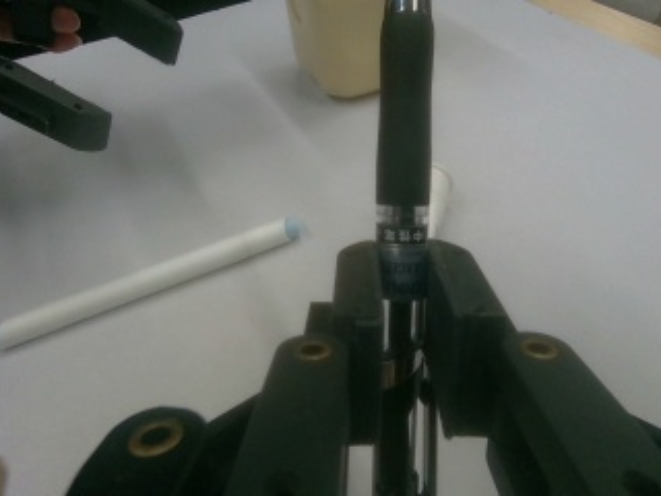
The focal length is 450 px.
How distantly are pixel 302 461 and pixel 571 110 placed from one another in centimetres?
31.6

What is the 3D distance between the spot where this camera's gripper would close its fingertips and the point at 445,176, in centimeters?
13.3

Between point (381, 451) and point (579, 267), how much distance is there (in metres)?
0.168

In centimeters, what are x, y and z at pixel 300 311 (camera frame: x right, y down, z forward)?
(-1.3, 2.9, 20.9)

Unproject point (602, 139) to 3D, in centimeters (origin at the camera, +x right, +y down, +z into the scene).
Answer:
(17.1, -6.8, 27.0)

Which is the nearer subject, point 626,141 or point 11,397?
point 11,397

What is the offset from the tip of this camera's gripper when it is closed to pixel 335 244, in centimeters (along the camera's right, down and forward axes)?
(-1.3, -0.8, 12.1)

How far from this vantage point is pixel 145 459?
0.177ft

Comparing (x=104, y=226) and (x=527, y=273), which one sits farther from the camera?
(x=104, y=226)

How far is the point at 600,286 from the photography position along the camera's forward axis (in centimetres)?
20.1

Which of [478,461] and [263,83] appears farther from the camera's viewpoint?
[263,83]

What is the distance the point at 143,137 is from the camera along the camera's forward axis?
0.312 metres

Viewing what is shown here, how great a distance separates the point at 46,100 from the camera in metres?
0.182

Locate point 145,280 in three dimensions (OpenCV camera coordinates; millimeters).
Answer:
(-86, 15, 217)

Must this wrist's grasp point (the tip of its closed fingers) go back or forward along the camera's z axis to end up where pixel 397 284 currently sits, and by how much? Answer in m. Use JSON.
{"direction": "back", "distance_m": 0.030}

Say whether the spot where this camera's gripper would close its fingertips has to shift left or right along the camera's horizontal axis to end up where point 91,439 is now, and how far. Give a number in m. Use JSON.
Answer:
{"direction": "left", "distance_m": 0.109}

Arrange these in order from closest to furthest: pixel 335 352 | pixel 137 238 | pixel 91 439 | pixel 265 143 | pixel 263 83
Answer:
pixel 335 352, pixel 91 439, pixel 137 238, pixel 265 143, pixel 263 83

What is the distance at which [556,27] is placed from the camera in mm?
369

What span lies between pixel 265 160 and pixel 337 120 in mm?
59

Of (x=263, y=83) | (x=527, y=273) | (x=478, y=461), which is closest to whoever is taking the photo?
(x=478, y=461)

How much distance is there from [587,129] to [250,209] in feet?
0.714

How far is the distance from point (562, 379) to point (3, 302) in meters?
0.256

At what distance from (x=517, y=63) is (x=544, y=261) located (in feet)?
0.650

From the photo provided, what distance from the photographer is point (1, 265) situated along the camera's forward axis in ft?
0.806

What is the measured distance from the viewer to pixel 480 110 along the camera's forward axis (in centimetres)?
30.0

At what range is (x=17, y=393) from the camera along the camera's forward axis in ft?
0.643

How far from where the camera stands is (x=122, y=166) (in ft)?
0.962
